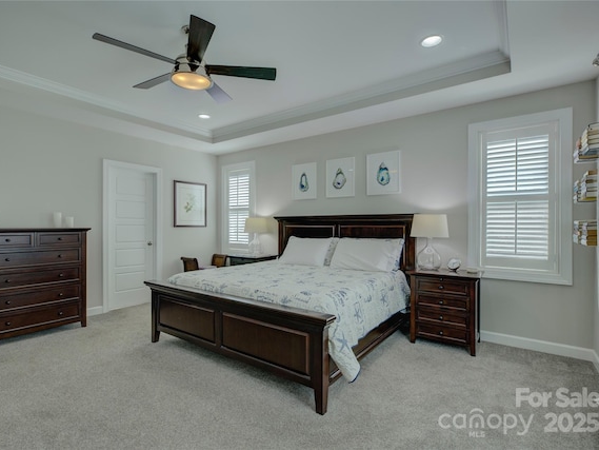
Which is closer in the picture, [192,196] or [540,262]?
[540,262]

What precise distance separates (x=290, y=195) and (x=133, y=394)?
3571mm

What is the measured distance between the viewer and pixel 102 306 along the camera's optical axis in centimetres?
454

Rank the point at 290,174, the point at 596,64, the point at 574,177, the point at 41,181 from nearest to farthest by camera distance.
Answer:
the point at 596,64
the point at 574,177
the point at 41,181
the point at 290,174

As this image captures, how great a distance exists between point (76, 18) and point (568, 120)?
14.3 ft

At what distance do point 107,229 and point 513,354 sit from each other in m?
5.14

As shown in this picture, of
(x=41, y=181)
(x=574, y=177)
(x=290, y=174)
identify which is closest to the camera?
(x=574, y=177)

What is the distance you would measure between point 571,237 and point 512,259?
0.53m

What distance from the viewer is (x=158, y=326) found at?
3.41 meters

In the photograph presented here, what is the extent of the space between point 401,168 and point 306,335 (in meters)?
2.74

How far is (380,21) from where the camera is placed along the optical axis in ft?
8.39

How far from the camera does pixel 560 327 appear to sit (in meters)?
3.28

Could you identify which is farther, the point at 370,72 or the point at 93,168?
the point at 93,168

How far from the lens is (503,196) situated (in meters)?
3.56

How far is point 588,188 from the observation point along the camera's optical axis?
239cm

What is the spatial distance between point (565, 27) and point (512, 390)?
2.62m

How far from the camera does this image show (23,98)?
341 cm

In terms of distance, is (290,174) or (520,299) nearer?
(520,299)

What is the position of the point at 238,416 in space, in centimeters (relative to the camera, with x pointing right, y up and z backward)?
(-40, -126, -214)

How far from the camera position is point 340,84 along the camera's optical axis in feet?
12.0

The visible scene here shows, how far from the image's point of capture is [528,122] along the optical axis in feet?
11.2

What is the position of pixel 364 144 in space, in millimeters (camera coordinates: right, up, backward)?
(892, 1102, -4549)

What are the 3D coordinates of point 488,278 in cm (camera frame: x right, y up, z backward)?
(205, -58, -364)
